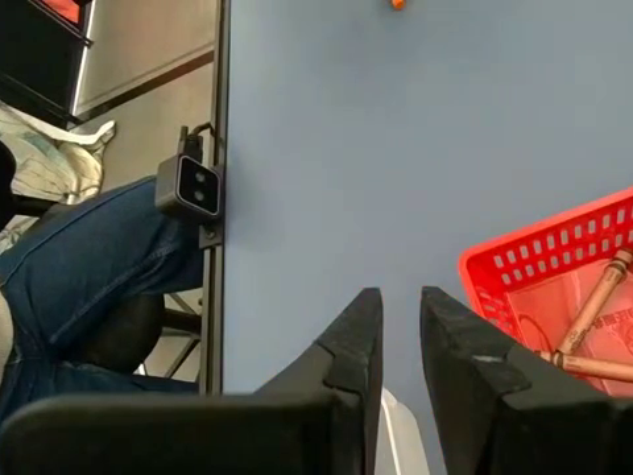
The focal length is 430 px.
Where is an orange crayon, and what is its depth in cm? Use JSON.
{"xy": [617, 268], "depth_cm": 23.1}
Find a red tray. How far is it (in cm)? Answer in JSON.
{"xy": [529, 271], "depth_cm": 24.2}
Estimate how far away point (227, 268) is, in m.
0.357
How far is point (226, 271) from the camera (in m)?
0.357
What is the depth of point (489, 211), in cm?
28.3
